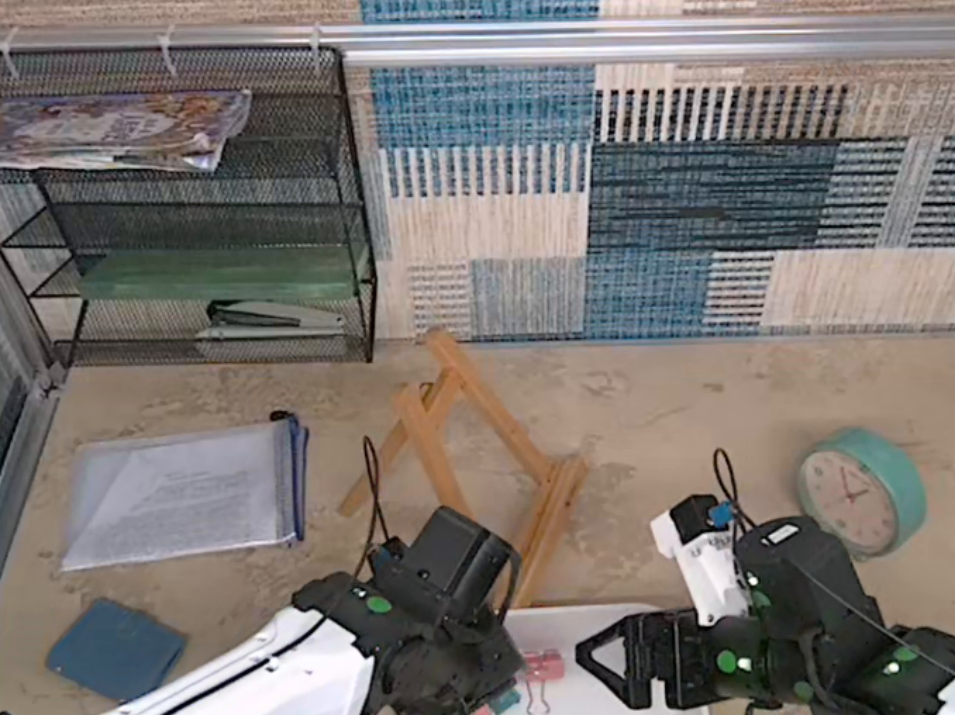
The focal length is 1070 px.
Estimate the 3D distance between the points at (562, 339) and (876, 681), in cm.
70.4
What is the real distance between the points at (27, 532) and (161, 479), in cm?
13.9
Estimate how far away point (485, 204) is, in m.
1.120
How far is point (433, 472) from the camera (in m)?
0.891
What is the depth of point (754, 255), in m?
1.179
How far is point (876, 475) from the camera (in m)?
0.957
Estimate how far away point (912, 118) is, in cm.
105.2
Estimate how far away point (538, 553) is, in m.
0.984
